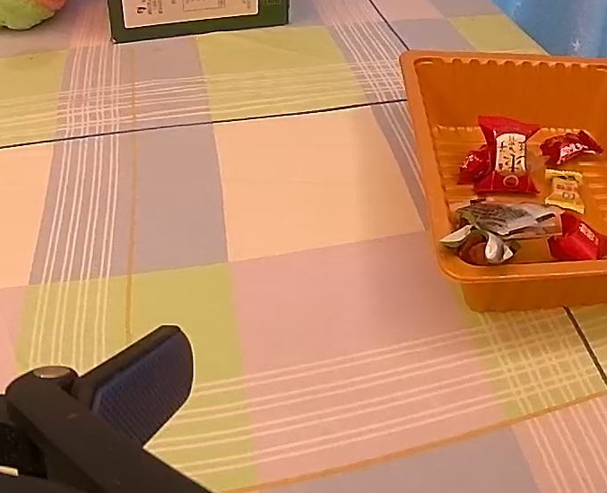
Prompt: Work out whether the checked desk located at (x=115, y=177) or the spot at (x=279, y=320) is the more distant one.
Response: The checked desk located at (x=115, y=177)

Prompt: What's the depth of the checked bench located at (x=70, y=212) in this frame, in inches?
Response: 20.0 inches

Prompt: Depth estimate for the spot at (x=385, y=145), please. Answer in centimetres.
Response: 57.4 centimetres

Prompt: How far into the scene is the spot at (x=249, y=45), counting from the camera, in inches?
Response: 27.4 inches

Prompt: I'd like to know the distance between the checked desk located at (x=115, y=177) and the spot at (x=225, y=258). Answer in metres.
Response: 0.136 metres

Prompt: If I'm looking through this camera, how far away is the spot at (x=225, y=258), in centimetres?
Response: 47.6 centimetres

